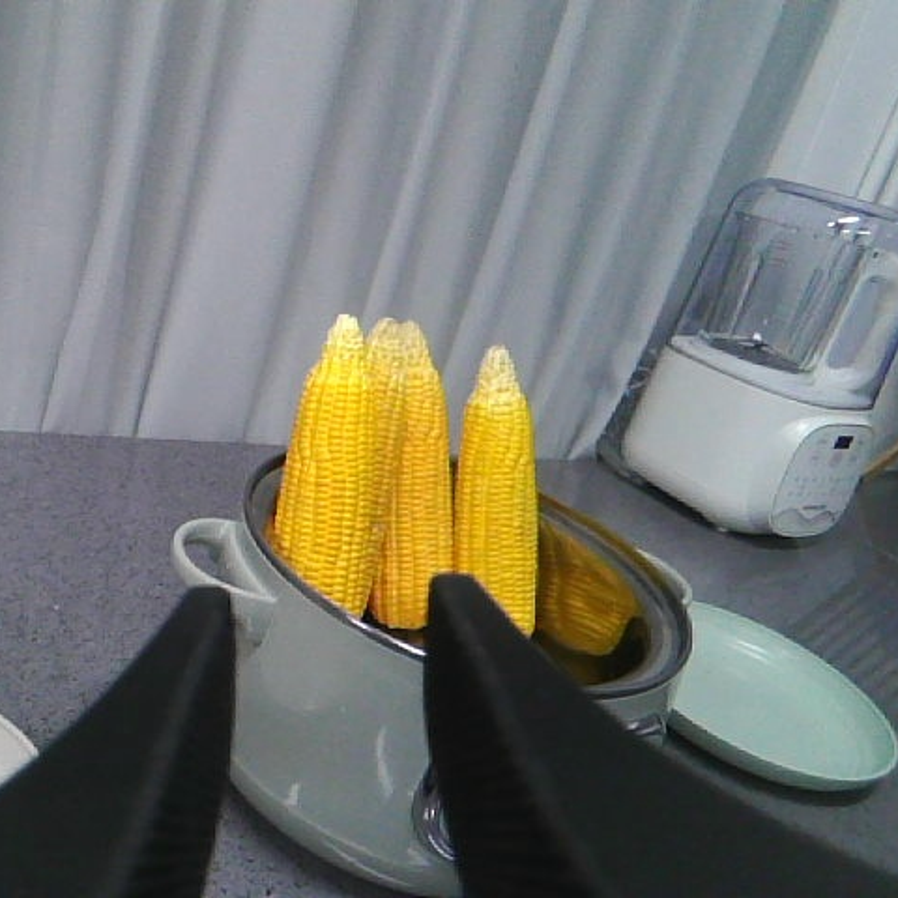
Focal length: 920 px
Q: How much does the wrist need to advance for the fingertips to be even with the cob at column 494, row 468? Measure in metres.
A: 0.385 m
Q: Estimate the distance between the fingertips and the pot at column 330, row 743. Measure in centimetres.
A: 30.4 cm
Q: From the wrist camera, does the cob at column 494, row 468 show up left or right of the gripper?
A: Right
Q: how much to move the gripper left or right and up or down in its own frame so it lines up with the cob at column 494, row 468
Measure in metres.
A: Right: 0.106 m, down: 0.152 m
